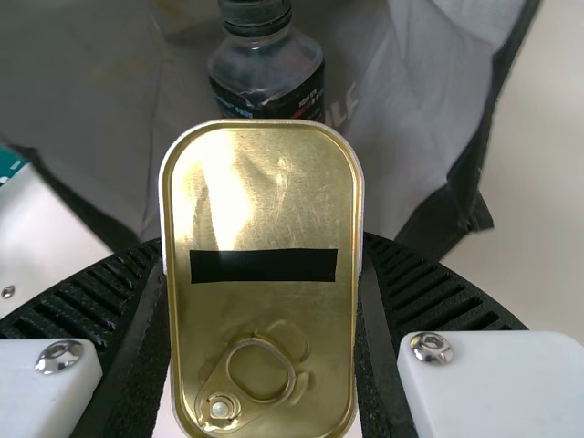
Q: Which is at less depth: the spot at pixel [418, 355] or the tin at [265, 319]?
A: The spot at pixel [418, 355], by the look of it.
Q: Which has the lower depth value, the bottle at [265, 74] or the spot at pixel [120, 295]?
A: The spot at pixel [120, 295] sits closer.
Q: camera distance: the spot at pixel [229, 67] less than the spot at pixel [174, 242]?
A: no
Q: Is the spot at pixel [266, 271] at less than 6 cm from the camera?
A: no
